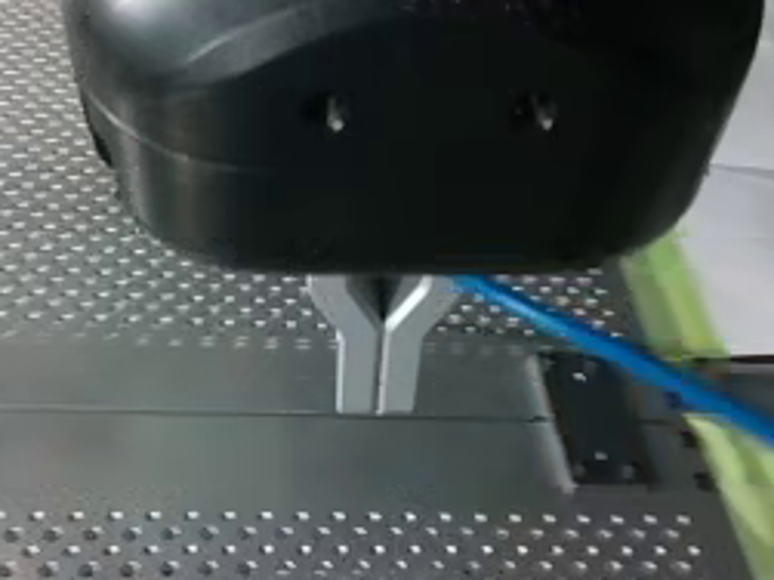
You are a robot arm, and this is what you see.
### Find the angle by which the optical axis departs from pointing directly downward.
45 degrees.

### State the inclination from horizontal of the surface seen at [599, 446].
3 degrees.

